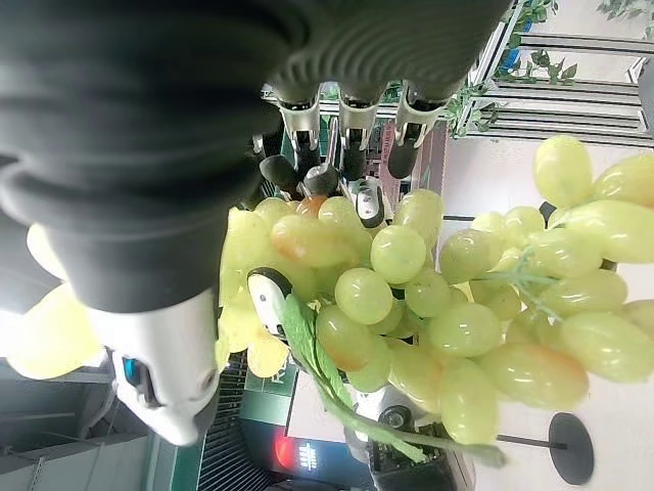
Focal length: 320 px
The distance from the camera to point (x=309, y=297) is 14 centimeters.
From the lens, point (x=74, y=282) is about 6 centimeters away.
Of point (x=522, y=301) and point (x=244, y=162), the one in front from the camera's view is point (x=244, y=162).
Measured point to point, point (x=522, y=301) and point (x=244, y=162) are 14 centimeters apart.
